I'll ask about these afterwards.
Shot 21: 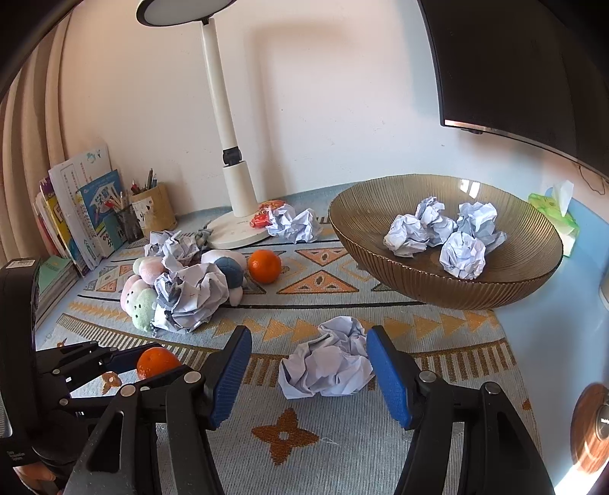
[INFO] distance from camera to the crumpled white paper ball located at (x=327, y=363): 13 centimetres
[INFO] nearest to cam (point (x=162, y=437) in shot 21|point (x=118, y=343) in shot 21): point (x=162, y=437) in shot 21
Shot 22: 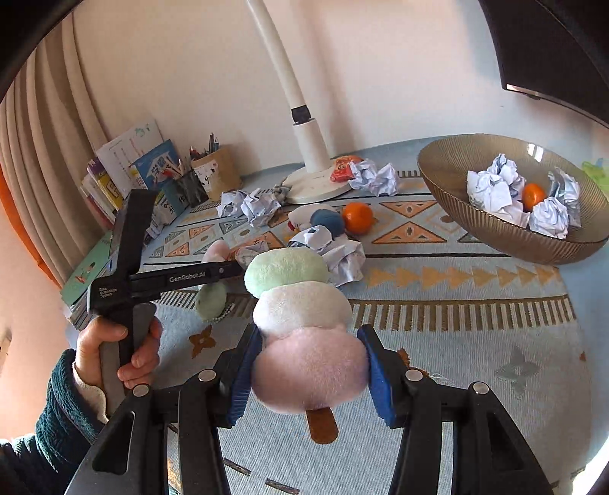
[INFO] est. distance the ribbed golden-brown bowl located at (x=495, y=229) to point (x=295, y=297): 16 centimetres
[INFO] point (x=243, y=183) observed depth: 56 centimetres
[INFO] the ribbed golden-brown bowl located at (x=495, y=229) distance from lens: 14 centimetres
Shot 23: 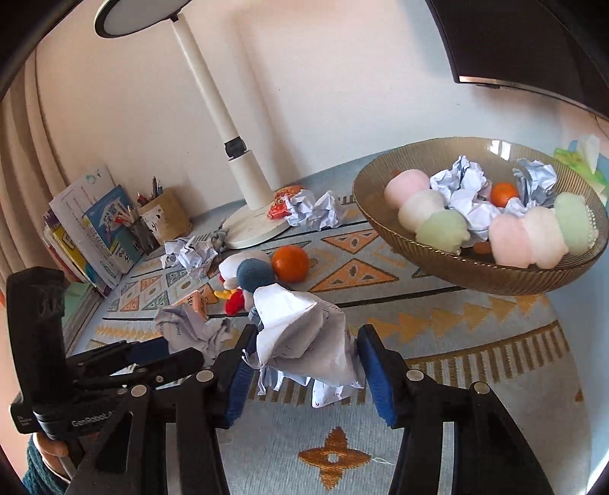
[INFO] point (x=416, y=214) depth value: 20 centimetres
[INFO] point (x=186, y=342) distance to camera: 18 centimetres
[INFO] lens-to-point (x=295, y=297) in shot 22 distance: 12 centimetres
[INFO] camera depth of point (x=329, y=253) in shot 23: 27 centimetres
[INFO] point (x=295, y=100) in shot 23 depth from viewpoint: 33 centimetres
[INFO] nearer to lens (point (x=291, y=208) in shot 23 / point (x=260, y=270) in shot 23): point (x=260, y=270) in shot 23
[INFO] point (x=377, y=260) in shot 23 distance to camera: 23 centimetres
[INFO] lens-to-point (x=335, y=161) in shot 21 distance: 42 centimetres
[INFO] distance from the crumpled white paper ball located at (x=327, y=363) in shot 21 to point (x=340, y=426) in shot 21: 5 centimetres
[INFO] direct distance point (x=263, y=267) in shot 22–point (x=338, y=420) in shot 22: 12 centimetres
